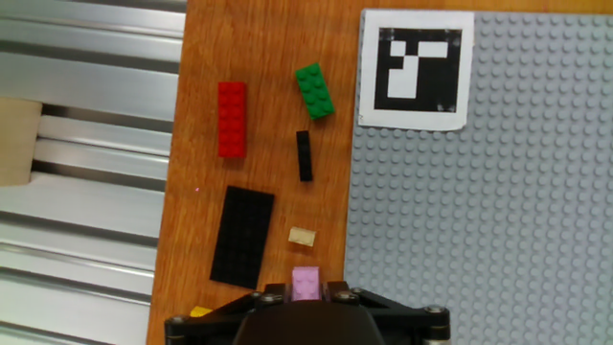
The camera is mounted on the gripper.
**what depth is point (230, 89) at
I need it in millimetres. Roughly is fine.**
273 mm

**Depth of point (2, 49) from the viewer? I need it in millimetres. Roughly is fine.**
301 mm

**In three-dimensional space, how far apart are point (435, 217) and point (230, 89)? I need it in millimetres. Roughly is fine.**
152 mm

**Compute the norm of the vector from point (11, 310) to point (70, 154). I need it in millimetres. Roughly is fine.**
123 mm

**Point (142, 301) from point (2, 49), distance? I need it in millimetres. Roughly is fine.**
201 mm

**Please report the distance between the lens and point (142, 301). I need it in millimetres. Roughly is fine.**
299 mm

